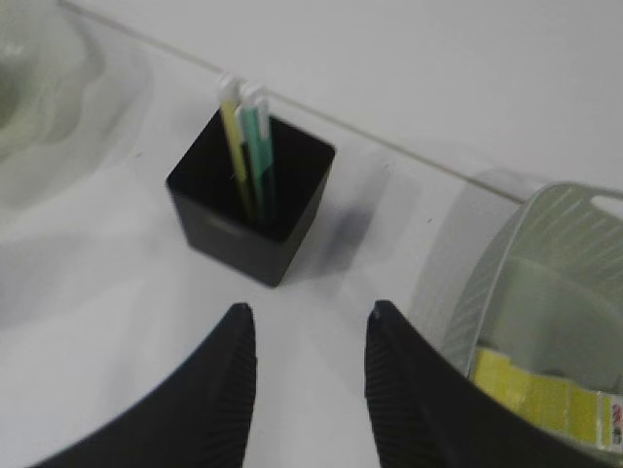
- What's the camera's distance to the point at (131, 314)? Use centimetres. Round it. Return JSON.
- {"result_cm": 33}
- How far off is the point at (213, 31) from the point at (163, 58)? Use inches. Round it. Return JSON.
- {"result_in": 2}
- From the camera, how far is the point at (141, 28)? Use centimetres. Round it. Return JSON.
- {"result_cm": 43}
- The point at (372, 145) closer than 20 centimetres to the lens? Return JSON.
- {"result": false}
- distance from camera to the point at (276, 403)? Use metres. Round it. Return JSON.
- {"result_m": 0.32}
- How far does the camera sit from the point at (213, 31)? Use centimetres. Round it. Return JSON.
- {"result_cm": 44}
